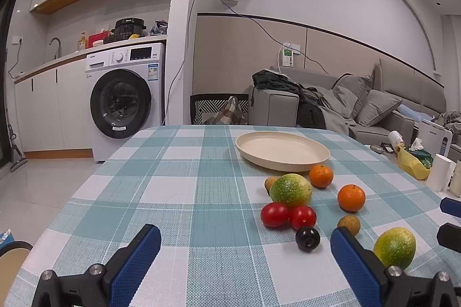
> What's the tomato at <274, 214>'s width?
3.9 centimetres.
> Compute the norm of the vector from the tomato at <274, 214> to the washing machine at <124, 103>.
171.8 centimetres.
> which is deeper the empty cream plate at <282, 154> or the sofa at <374, 135>
The sofa.
> What is the depth value of the tomato at <274, 214>?
26.1 centimetres.
> checking depth order, the yellow bag at <413, 167> or the washing machine at <124, 103> nearer the camera?
The yellow bag.
